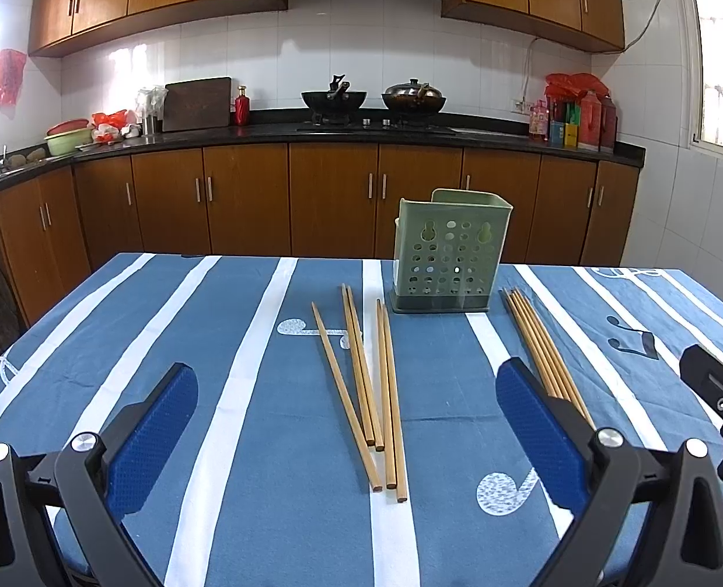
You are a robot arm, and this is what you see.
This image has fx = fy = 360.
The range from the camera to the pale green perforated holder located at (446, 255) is 0.41 meters.
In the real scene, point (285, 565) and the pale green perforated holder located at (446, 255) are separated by 0.35 meters, point to point.
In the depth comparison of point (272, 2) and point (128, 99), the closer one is point (272, 2).
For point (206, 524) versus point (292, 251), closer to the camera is point (206, 524).
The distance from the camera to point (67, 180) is 1.25 meters.
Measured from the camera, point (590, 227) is 1.65 meters away.
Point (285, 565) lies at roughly 0.17 meters from the camera.
